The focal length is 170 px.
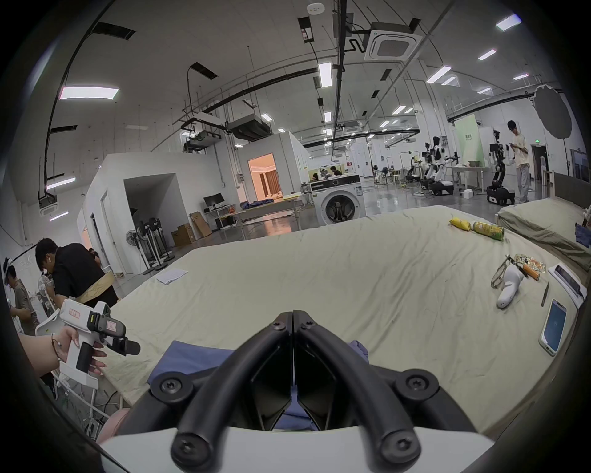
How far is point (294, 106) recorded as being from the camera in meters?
7.29

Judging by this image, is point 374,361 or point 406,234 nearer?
point 374,361

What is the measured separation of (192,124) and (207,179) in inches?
86.33

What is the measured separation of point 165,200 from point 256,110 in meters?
5.94

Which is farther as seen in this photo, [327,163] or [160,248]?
[327,163]

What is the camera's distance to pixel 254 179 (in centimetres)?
703.2

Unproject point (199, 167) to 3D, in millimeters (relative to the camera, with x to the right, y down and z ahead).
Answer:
(-3588, -2587, 5589)

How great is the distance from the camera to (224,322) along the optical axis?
429 millimetres

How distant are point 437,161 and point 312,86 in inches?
247.33

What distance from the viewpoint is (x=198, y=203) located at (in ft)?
17.88

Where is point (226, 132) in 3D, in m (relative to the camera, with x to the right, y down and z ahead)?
(-2.671, -3.995, 5.626)

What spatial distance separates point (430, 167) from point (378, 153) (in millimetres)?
3657

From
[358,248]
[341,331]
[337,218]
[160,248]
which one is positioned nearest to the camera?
[341,331]

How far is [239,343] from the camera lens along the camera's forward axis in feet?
1.15

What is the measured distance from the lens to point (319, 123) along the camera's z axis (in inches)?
303.33

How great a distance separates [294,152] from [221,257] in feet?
21.68

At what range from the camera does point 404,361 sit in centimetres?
21.4

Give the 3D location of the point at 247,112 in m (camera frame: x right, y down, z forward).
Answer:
(-2.394, -6.098, 6.952)

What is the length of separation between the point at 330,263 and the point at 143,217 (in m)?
7.38

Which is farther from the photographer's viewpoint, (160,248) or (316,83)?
(316,83)

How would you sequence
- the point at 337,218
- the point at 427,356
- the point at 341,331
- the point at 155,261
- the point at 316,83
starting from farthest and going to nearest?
1. the point at 316,83
2. the point at 155,261
3. the point at 337,218
4. the point at 341,331
5. the point at 427,356

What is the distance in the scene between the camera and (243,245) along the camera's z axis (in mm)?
1134

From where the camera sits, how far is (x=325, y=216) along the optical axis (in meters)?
2.07
